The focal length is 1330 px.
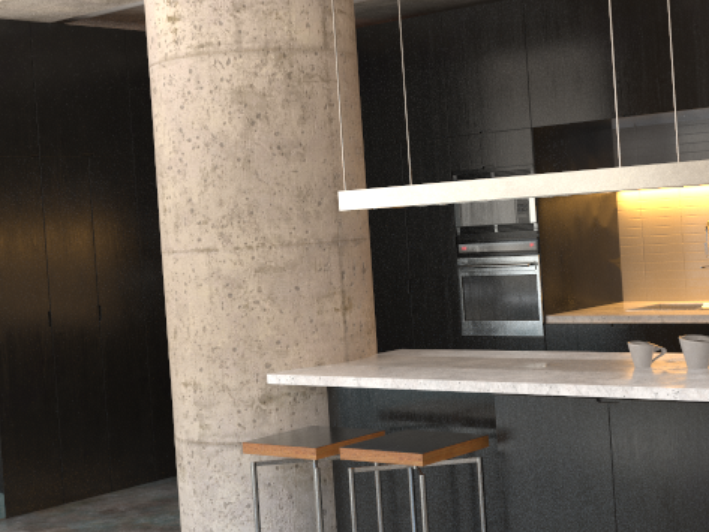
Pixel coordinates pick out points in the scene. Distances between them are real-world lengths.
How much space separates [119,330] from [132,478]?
0.98 metres

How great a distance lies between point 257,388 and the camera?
6479 millimetres

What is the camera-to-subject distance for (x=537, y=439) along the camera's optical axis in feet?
17.5

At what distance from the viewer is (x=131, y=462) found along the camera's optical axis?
8.83m

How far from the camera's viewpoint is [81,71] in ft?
28.3

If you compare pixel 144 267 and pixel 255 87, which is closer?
pixel 255 87

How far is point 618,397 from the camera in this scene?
5104 mm

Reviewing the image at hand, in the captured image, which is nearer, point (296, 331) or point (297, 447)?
point (297, 447)

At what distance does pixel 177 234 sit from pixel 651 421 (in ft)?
8.86

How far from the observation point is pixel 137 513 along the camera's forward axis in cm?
800

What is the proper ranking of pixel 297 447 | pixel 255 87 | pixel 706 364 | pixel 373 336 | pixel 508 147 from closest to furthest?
pixel 706 364
pixel 297 447
pixel 255 87
pixel 373 336
pixel 508 147

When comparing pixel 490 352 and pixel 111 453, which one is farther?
pixel 111 453

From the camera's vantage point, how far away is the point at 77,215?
8.56 m

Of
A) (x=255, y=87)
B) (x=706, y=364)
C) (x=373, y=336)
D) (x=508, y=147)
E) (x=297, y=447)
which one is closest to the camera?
(x=706, y=364)

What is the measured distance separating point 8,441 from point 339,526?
8.44 ft

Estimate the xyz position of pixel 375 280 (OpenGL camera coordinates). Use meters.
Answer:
(0.15, -0.11, -9.51)

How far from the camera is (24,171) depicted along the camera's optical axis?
8.28 metres

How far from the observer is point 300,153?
21.3ft

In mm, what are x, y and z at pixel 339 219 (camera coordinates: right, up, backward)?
(-73, 232, -6617)

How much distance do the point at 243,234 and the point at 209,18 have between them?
1055 mm

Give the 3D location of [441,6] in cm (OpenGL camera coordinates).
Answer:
(63, 189, -962)

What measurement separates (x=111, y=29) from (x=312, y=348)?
10.9 ft

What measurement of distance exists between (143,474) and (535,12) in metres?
3.97
